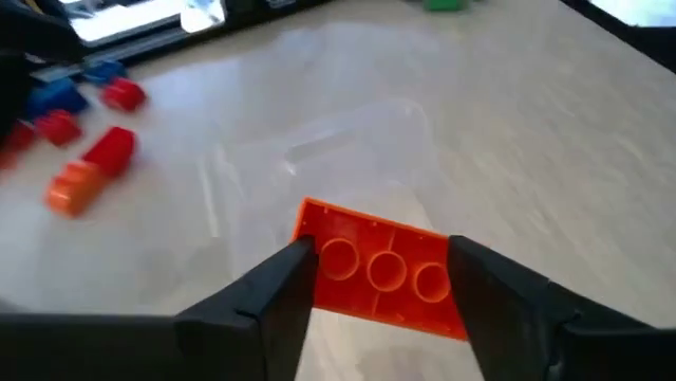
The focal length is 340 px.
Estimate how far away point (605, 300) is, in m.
0.224
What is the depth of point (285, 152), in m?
0.331
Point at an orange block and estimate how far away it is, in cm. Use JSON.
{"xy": [383, 284], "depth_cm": 10.9}
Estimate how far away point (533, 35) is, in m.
0.379
